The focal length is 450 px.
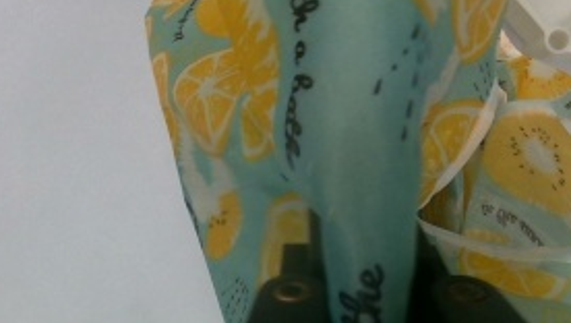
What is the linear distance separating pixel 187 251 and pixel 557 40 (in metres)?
0.29

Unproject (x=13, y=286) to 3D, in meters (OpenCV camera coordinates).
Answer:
(-0.196, 0.091, 0.327)

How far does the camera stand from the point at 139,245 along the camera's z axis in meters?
0.32

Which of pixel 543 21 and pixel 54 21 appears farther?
pixel 54 21

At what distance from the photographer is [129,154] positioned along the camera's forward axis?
322 millimetres

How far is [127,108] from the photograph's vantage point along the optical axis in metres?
0.32

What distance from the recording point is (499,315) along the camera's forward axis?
64mm

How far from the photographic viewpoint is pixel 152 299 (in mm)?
319

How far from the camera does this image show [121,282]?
0.32 meters

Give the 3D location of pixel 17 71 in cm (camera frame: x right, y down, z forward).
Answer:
(-18.7, -6.2, 32.9)

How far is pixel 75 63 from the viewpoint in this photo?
32.6 cm

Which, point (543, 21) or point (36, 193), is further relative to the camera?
point (36, 193)

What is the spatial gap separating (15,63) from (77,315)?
183mm

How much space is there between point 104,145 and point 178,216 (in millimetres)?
72

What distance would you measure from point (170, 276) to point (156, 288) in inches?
0.54

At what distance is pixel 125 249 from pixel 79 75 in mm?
126

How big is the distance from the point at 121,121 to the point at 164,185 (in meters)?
0.05

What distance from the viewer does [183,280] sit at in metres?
0.32

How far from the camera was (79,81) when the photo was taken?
12.81 inches

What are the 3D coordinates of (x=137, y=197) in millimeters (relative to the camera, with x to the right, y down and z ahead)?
(-104, 26, 322)
